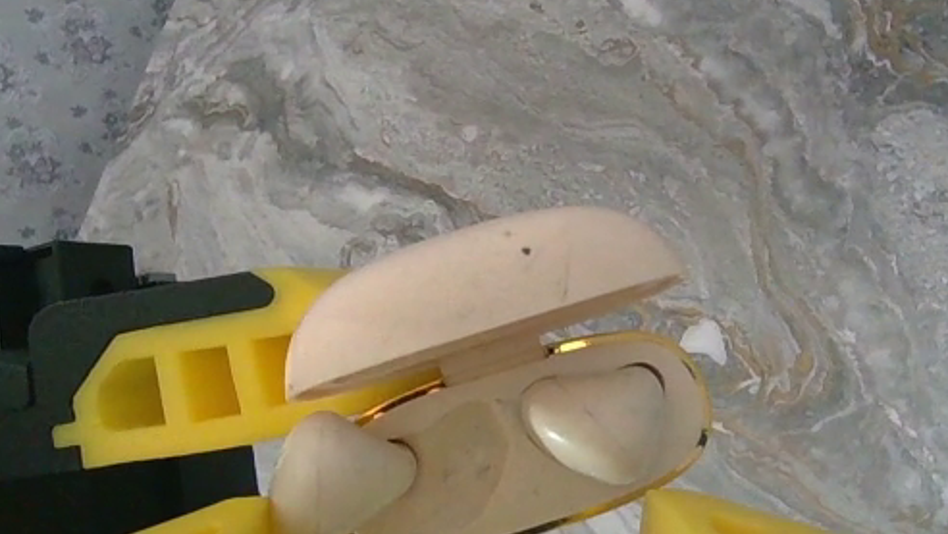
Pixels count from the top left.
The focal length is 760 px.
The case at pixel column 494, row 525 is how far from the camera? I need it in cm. Approximately 10cm
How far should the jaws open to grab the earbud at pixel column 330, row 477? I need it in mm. Approximately 15mm
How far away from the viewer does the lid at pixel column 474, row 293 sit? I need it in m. Approximately 0.09m
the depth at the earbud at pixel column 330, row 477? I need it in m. Approximately 0.09m
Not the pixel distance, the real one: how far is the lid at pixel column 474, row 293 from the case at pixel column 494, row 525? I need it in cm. Approximately 3cm
